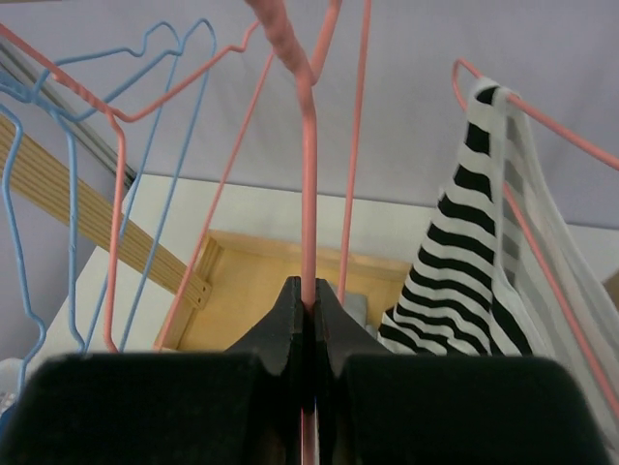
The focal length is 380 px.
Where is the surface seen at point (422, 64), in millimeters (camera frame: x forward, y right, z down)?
(448, 130, -205)

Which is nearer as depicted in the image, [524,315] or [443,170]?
[524,315]

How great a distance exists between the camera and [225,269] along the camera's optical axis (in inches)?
27.97

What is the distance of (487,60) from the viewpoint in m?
0.421

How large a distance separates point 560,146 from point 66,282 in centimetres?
93.8

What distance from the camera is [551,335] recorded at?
0.270 meters

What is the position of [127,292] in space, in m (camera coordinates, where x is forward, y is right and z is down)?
(0.736, -0.364, 0.108)

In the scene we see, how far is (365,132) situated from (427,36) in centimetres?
17.8

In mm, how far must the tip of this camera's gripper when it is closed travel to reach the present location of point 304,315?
45

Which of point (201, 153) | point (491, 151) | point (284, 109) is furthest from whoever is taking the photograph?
point (201, 153)

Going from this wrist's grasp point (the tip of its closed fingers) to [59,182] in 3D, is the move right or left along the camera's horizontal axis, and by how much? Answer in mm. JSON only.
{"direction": "left", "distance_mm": 256}

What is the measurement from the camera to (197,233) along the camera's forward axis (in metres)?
0.773

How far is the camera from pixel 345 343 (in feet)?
0.273

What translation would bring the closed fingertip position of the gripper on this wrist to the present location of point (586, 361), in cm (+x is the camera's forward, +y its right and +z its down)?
(7.8, 16.8, 5.7)

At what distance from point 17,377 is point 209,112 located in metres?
0.524

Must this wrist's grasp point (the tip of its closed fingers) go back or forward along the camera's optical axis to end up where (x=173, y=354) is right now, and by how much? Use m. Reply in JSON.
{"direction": "back", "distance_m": 0.115}

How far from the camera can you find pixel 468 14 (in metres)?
0.384

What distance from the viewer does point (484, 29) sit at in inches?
15.49

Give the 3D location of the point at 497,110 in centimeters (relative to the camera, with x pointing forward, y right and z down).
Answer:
(25.2, 12.4, -8.4)

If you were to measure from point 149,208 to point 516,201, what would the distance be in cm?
75.7

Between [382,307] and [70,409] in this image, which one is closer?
[70,409]

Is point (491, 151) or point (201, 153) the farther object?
point (201, 153)

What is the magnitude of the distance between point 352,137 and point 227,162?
28.1 cm

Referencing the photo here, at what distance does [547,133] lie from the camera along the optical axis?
48.6cm

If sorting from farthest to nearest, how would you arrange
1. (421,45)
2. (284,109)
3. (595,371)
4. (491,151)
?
1. (284,109)
2. (421,45)
3. (491,151)
4. (595,371)

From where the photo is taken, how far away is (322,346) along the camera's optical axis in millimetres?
83

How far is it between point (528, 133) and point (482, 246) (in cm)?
13.2
